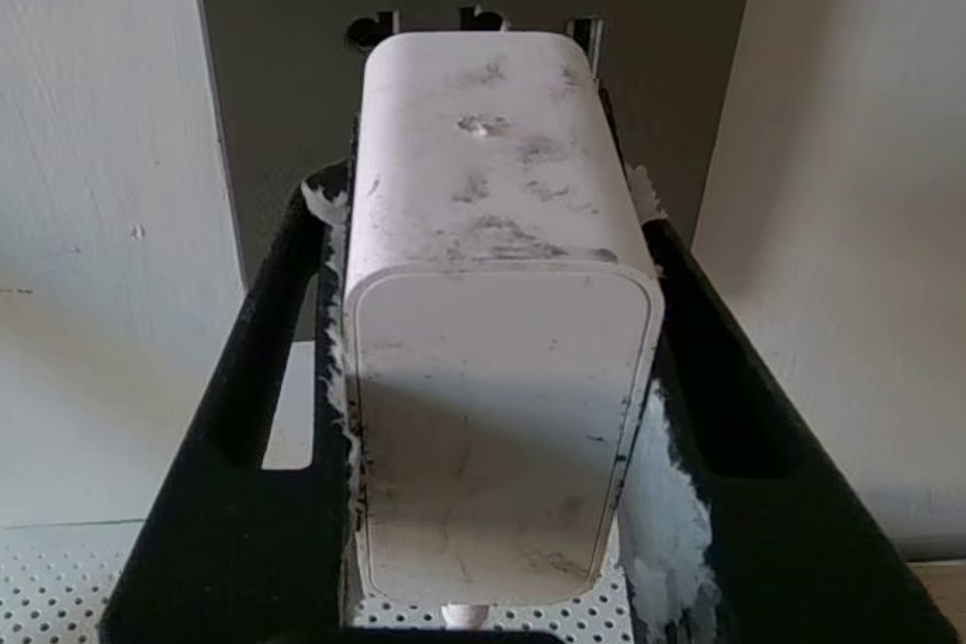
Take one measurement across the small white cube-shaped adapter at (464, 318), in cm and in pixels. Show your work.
Real size ≈ 3.0 cm
Edges: (343, 318), (661, 318)
Size in pixels = 661 - 343 = 318 px
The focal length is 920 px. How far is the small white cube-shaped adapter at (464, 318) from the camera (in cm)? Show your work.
Distance = focal length * real size / size in pixels = 920 * 3.0 / 318 = 8.7 cm
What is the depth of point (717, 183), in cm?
17.6
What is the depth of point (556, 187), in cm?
9.2
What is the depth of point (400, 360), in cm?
8.9
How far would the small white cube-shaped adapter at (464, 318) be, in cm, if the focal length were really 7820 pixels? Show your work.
Distance = focal length * real size / size in pixels = 7820 * 3.0 / 318 = 73.8 cm
